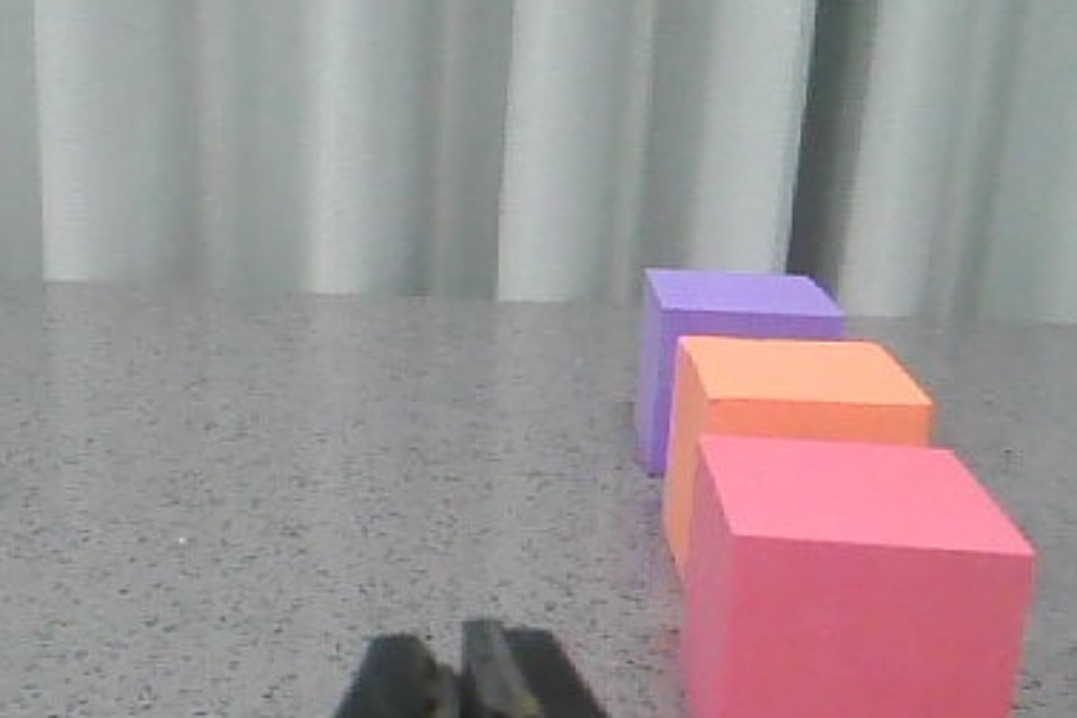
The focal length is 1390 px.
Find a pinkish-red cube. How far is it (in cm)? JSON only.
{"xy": [861, 582], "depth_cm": 28.1}
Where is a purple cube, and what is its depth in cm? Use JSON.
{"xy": [685, 300], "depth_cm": 47.1}
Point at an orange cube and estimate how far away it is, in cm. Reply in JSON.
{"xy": [747, 386], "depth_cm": 37.5}
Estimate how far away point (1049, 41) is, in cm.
69.9
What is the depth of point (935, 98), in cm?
69.1
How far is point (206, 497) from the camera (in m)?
0.447
